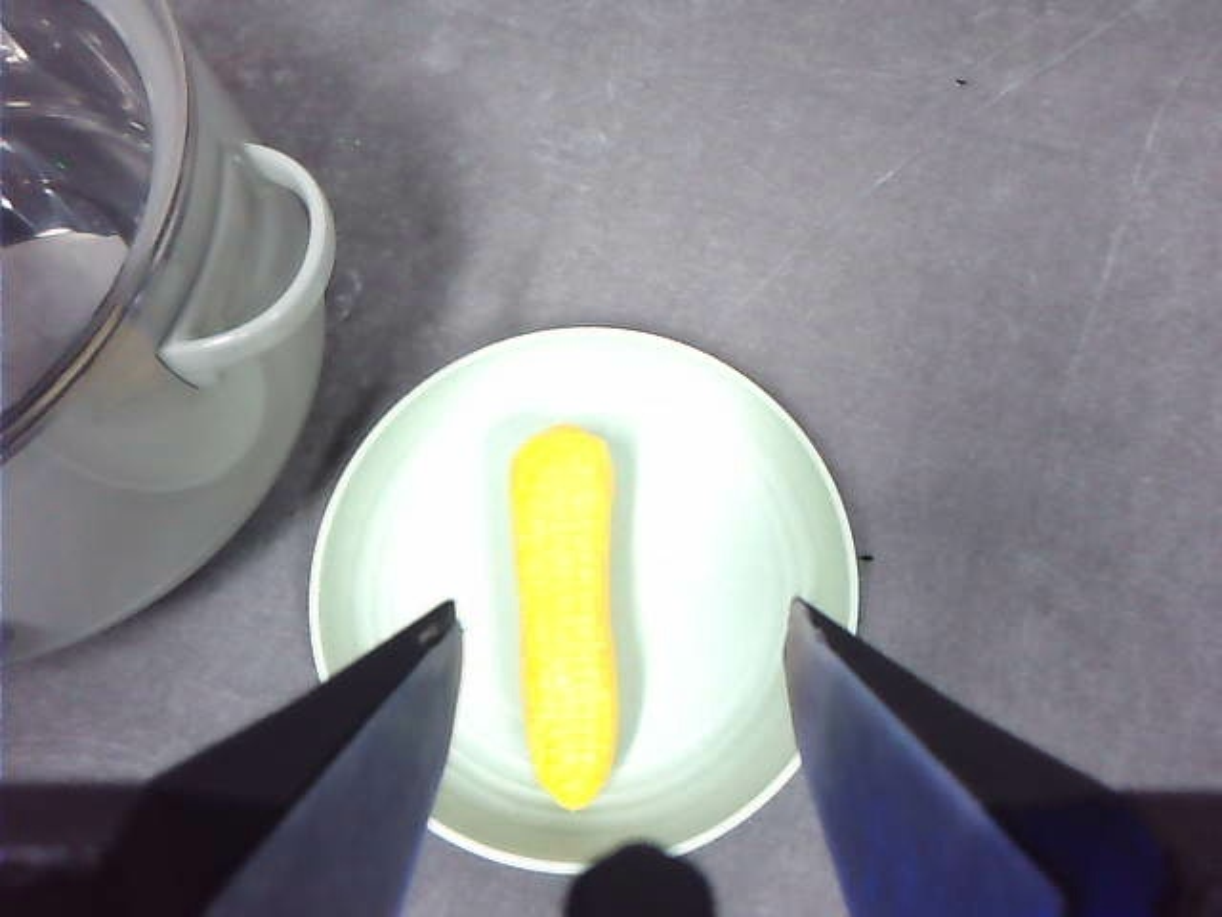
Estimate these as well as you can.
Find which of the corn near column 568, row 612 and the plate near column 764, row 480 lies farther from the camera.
The plate
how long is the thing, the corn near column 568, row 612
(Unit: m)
Roughly 0.13 m
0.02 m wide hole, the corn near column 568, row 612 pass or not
No
